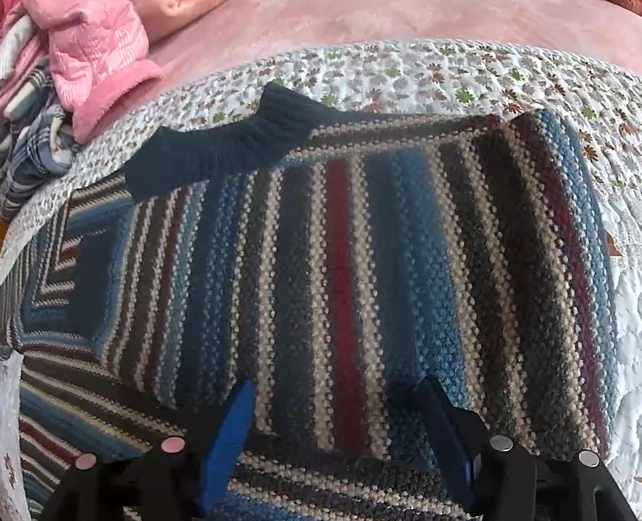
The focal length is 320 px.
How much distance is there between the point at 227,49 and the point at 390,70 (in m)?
0.228

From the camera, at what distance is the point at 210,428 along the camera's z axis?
0.078m

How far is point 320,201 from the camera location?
0.169m

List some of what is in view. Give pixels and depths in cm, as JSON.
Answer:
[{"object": "striped sweater", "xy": [361, 276], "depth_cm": 14.6}]

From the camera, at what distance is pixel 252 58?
11.42 inches

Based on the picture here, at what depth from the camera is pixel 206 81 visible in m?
0.296

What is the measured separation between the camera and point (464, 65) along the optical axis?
20.6cm

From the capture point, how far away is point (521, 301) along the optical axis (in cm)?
11.2

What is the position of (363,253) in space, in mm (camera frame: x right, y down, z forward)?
(20, -3, 150)

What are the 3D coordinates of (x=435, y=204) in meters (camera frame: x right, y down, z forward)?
(0.054, -0.028, 0.146)

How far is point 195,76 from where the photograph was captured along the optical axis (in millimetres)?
316

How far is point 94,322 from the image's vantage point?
209 millimetres

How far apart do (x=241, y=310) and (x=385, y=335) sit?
7.4 cm

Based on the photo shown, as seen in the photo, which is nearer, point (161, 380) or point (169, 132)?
point (161, 380)

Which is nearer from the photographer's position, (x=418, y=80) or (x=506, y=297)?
(x=506, y=297)

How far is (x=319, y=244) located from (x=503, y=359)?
10.1 cm

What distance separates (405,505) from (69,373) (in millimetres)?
277

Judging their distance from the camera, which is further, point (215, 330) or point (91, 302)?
point (91, 302)
